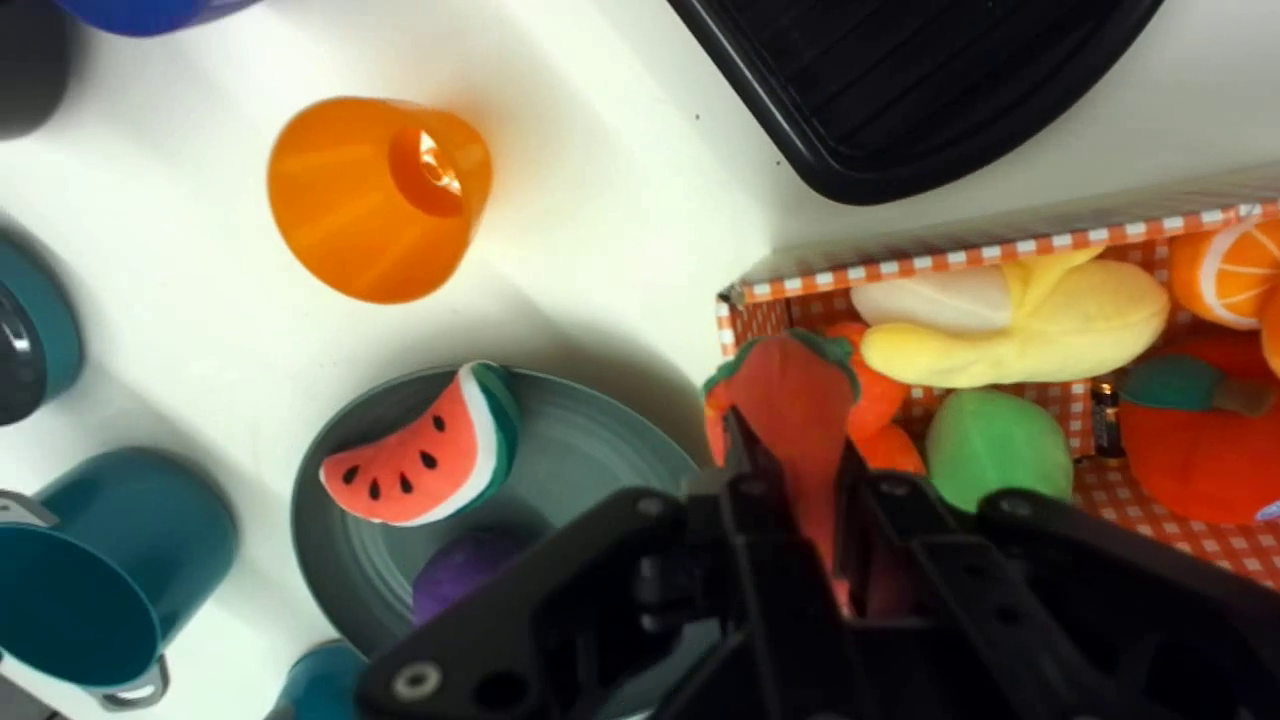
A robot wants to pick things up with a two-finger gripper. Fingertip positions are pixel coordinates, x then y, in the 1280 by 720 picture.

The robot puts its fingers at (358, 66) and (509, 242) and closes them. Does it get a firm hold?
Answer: Yes

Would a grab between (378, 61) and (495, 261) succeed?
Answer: Yes

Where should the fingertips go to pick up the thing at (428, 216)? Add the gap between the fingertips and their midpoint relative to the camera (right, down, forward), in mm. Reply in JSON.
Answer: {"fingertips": [[323, 90], [455, 284]], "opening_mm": 90, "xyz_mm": [-103, -70, 302]}

